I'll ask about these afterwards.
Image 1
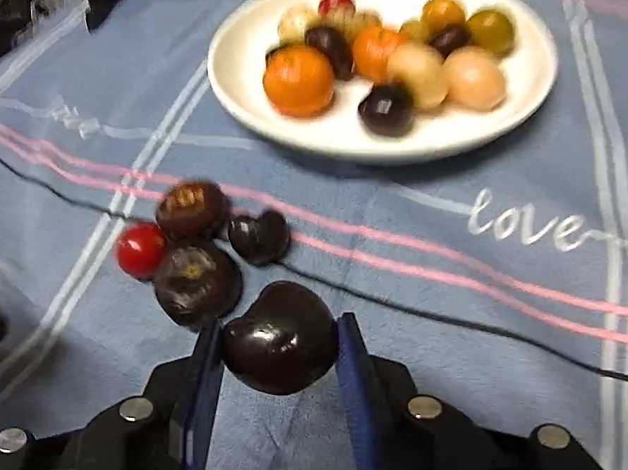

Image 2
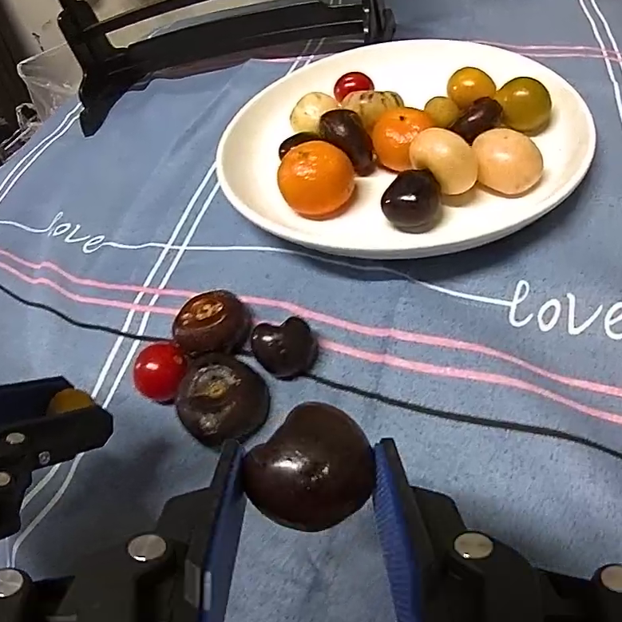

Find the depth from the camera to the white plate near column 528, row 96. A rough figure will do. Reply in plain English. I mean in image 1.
The white plate near column 528, row 96 is at a depth of 23 centimetres.
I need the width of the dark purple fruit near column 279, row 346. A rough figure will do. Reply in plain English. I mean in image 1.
The breadth of the dark purple fruit near column 279, row 346 is about 3 centimetres.
